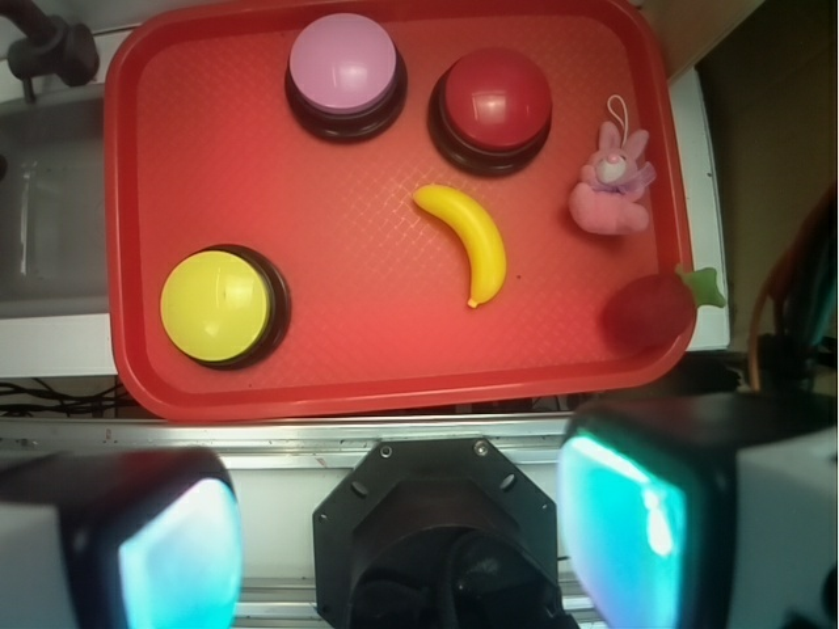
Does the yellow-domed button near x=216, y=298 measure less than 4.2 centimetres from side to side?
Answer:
No.
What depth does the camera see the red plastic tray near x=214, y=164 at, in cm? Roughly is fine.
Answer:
Its depth is about 30 centimetres.
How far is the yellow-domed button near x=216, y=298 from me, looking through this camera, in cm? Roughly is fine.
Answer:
I'd estimate 27 centimetres.
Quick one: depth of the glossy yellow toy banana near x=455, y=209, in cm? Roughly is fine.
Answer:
I'd estimate 28 centimetres.
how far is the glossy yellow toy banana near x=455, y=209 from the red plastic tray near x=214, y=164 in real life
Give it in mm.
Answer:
Close to 174 millimetres.
